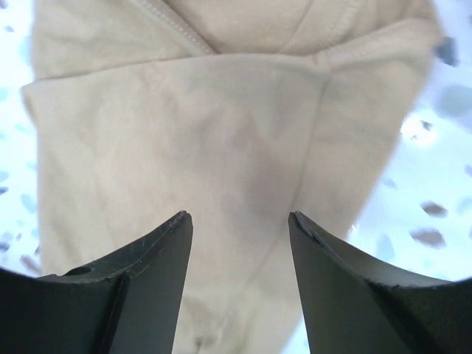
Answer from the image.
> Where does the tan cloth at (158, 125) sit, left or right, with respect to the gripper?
I'm going with left.
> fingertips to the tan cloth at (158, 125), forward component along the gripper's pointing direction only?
6.9 centimeters along the approach axis.
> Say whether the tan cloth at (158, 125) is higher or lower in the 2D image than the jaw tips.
The tan cloth at (158, 125) is higher in the 2D image.
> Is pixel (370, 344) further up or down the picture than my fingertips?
Pixel (370, 344) is further down in the picture.
